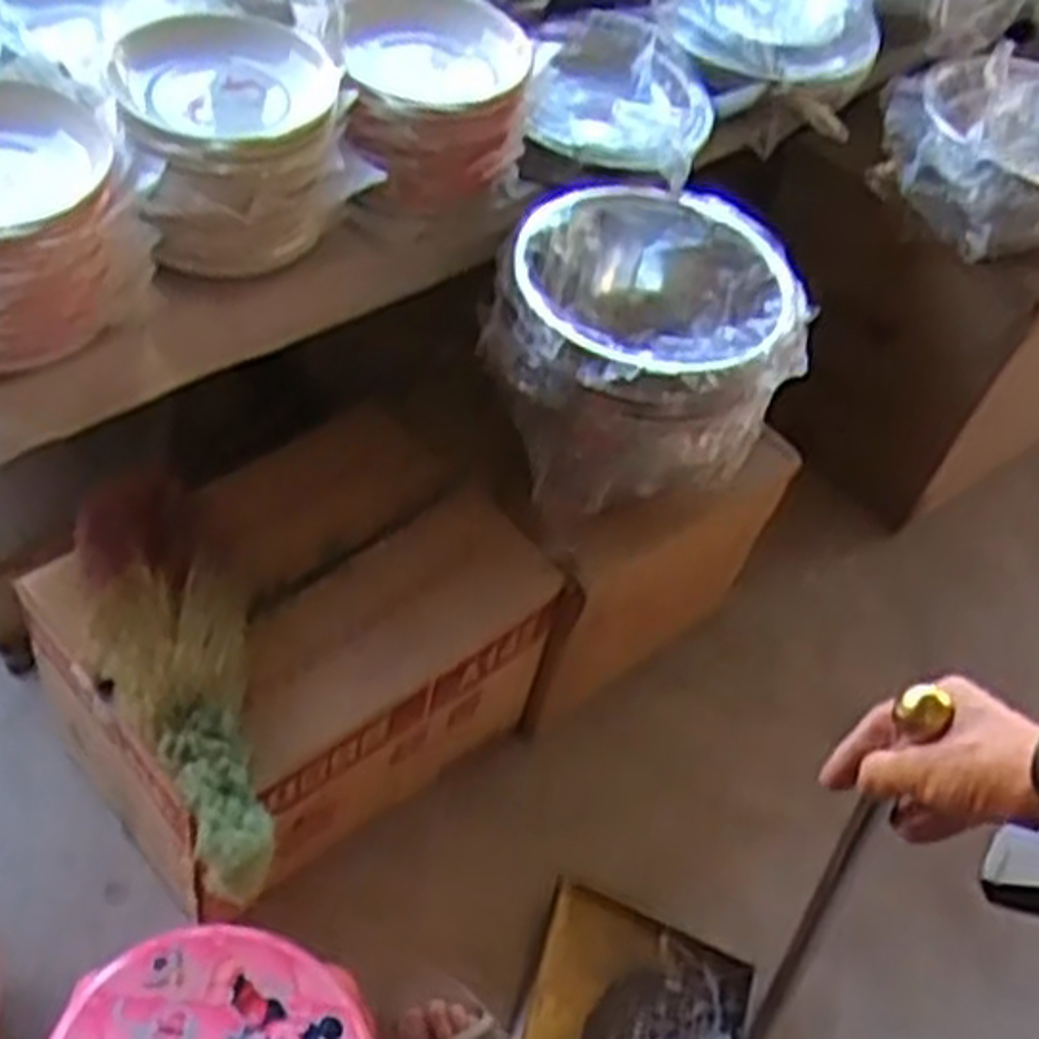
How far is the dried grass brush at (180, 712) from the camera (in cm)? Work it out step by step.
Opposite edges: (158, 471), (221, 902)
True size across the line of sight: about 38.2 cm
Size in pixels = sqrt((221 - 158)^2 + (902 - 471)^2) = 436 px
Focal length: about 1270 px
Depth = focal length * true size / size in pixels = 1270 * 38.2 / 436 = 111.3 cm
